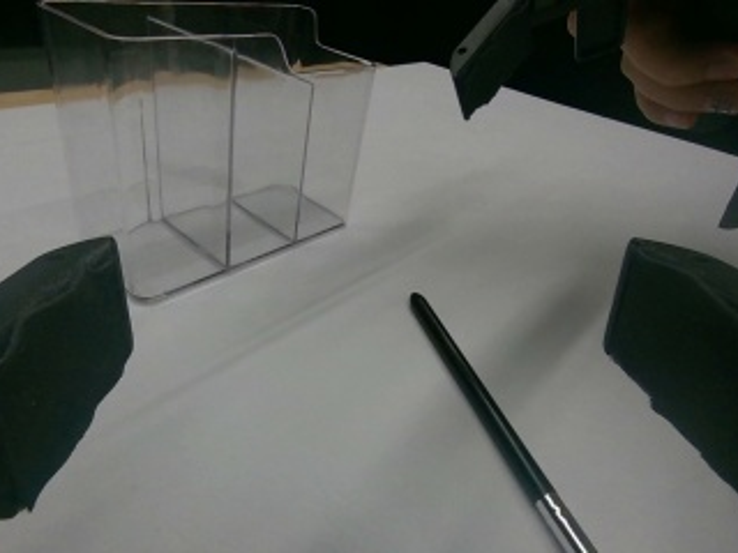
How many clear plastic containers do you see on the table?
Just one.
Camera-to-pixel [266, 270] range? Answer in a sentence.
The distance from the camera to pixel [266, 270] is 23.2 centimetres.
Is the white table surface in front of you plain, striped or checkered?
Plain
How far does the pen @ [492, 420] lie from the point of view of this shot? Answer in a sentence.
Seen from the camera, the pen @ [492, 420] lies at a depth of 17.6 centimetres.
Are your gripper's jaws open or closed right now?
They are open.
